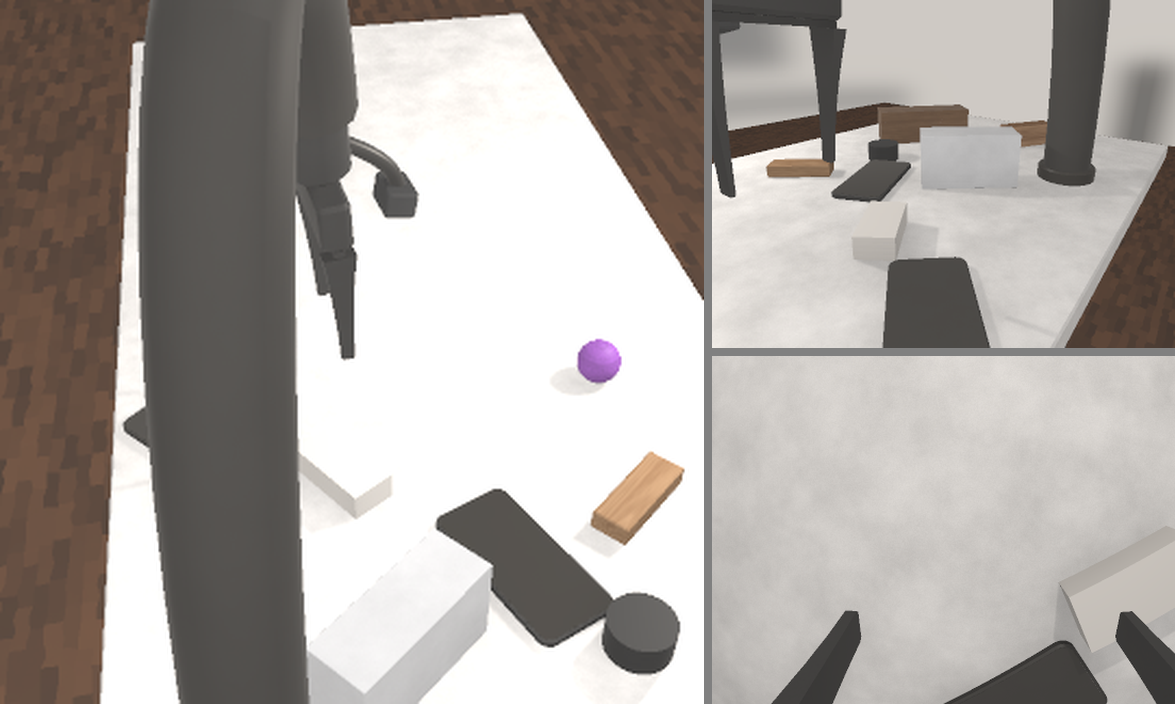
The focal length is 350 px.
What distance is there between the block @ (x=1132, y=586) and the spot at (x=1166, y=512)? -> 2.4 inches.
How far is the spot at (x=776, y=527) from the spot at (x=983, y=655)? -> 6.5 inches.
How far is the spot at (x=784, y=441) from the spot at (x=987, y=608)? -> 6.7 inches.
